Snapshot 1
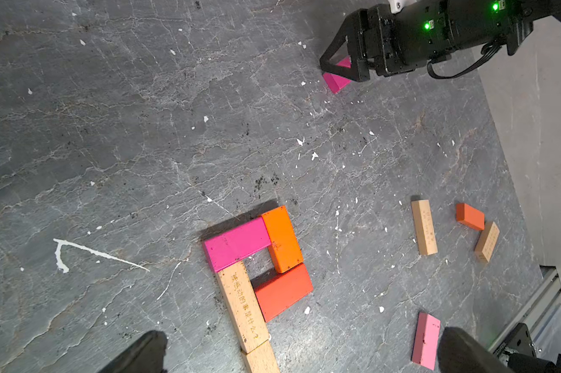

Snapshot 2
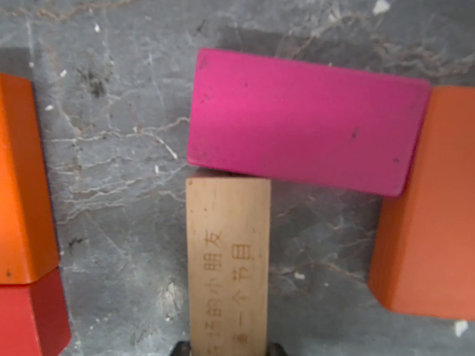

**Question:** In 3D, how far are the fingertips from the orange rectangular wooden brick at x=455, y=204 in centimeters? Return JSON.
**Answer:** {"answer_cm": 8.2}

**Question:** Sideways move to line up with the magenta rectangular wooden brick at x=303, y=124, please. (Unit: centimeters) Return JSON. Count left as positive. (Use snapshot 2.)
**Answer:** {"left_cm": -1.9}

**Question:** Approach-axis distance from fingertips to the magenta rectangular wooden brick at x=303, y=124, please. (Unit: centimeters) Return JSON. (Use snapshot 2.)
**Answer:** {"answer_cm": 1.2}

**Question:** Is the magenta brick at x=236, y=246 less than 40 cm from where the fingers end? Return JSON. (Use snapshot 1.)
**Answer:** {"answer": true}

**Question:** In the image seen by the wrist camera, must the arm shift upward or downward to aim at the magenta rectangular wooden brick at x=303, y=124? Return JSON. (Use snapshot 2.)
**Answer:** {"answer": "up"}

